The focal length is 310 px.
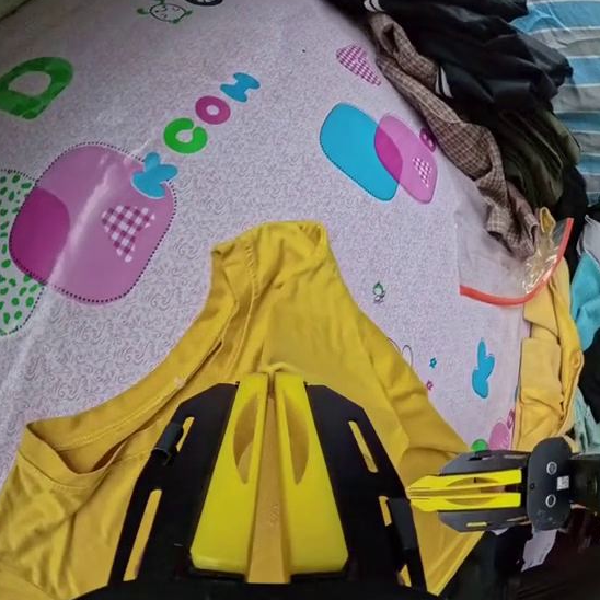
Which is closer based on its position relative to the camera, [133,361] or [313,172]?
[133,361]

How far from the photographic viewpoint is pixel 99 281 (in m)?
0.262

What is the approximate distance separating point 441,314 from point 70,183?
555mm

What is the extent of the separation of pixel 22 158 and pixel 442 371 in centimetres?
65.9

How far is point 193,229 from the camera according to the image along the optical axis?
31.7 cm

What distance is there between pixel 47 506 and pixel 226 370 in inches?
9.25

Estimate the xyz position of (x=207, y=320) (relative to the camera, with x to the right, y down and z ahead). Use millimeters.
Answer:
(-93, 18, 304)

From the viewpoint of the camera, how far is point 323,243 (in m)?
0.379

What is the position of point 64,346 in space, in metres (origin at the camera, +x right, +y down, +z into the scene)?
(-0.221, 0.032, 0.236)

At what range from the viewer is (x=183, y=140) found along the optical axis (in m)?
0.326

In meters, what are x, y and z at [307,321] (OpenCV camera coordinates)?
(0.008, 0.024, 0.354)

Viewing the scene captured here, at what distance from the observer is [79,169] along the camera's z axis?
0.866ft

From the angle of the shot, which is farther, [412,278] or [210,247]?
[412,278]

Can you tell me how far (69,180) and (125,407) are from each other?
9.61 inches

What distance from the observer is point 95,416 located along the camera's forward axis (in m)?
0.237

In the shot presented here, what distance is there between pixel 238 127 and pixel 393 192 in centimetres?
25.5

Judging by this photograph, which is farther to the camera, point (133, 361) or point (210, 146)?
point (210, 146)

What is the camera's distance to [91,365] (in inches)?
9.72

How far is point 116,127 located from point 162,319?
0.230 m

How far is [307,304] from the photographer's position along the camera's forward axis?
0.357 meters

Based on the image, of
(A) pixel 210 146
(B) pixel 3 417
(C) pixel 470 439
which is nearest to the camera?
(B) pixel 3 417

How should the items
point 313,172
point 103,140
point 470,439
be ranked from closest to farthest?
point 103,140
point 313,172
point 470,439

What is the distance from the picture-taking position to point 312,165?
1.343 feet
